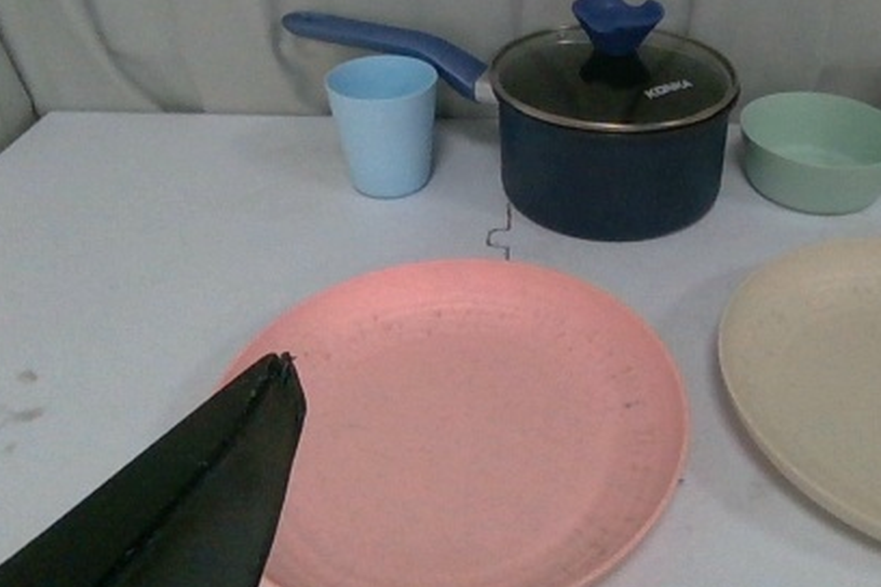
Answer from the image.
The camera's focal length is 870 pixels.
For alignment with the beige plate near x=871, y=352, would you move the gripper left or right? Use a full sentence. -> Aligning the TCP with the beige plate near x=871, y=352 requires a shift to the right.
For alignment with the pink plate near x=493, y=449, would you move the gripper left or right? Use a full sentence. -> Aligning the TCP with the pink plate near x=493, y=449 requires a shift to the left.
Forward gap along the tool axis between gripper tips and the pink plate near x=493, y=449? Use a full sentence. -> Measured along the approach axis, the fingertips are short of the pink plate near x=493, y=449 by 219 millimetres.
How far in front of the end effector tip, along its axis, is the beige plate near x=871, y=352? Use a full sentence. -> Moving straight along its axis, the tool tip reaches the level of the beige plate near x=871, y=352 after 286 millimetres.
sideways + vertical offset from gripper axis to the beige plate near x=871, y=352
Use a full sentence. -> The in-plane displacement from the gripper axis to the beige plate near x=871, y=352 amounts to 166 millimetres right and 250 millimetres down.
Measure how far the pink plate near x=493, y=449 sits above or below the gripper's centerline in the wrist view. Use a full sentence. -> Viewed through the wrist-mounted camera, the pink plate near x=493, y=449 is displaced vertically from the gripper's boresight by 252 millimetres down.
